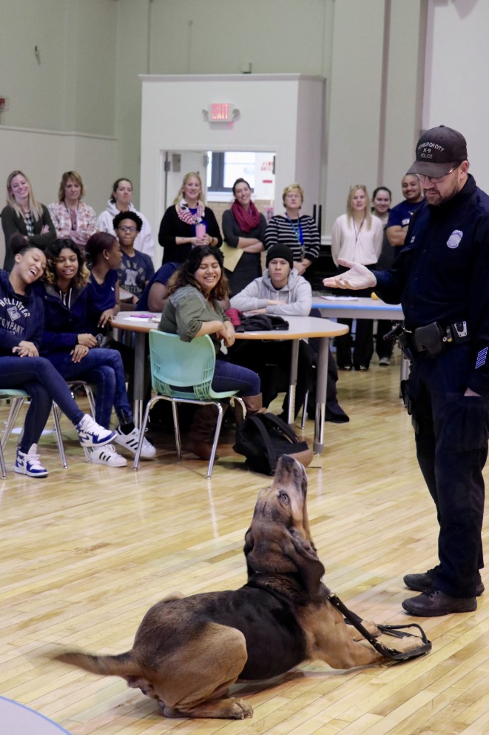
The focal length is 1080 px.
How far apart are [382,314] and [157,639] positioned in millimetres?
5081

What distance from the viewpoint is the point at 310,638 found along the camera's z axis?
308 centimetres

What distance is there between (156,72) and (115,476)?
26.4 ft

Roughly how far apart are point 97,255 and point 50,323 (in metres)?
0.65

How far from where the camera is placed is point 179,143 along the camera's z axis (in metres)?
12.2

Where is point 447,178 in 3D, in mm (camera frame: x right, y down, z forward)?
(689, -637, 3644)

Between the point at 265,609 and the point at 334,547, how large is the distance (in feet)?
5.60

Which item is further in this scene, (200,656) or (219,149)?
(219,149)

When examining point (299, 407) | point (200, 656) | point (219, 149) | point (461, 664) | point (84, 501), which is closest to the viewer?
point (200, 656)

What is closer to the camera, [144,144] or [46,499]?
[46,499]

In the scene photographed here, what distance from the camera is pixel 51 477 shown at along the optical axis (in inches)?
224

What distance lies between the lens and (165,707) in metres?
2.93

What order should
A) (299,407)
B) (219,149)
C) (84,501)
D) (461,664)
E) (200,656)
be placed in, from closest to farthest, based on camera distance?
1. (200,656)
2. (461,664)
3. (84,501)
4. (299,407)
5. (219,149)

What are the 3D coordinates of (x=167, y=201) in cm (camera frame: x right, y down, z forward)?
(-88, -190, 1237)

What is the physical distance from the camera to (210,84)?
11942 millimetres

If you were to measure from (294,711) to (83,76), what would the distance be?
10.4 metres

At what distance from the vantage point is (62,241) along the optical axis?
6074 millimetres

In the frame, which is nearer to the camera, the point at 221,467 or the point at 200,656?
the point at 200,656

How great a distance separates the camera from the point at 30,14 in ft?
37.9

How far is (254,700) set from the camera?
3111mm

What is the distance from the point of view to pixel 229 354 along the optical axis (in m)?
6.80

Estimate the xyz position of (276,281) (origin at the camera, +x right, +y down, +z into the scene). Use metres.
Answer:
(0.21, -0.57, 7.10)

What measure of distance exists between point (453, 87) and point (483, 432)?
8.56 m
